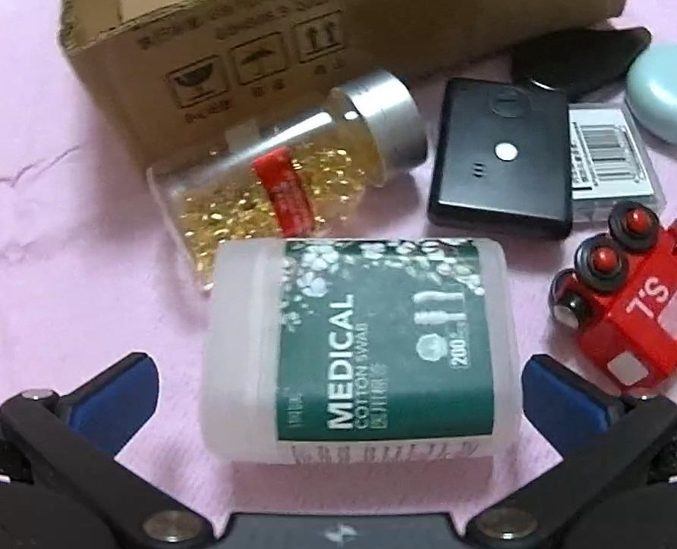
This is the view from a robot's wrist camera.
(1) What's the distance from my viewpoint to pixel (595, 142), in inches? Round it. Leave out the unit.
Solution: 8
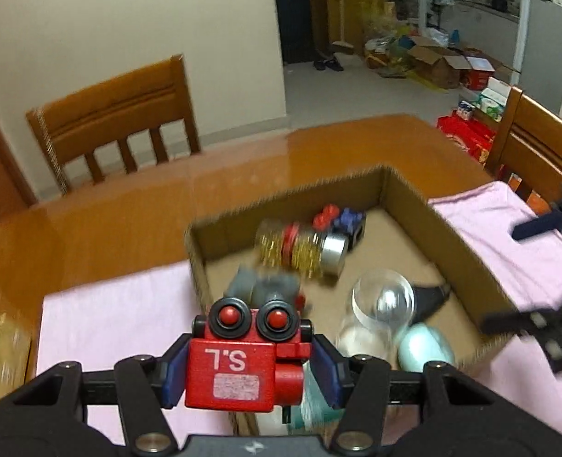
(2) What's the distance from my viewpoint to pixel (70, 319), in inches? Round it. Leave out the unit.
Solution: 13
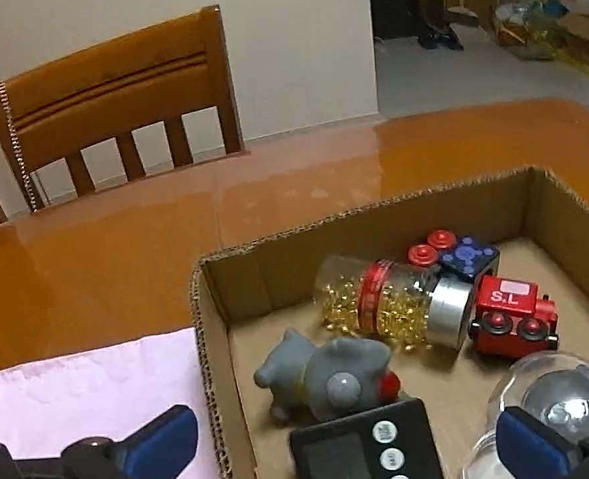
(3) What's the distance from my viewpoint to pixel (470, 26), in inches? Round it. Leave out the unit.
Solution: 128
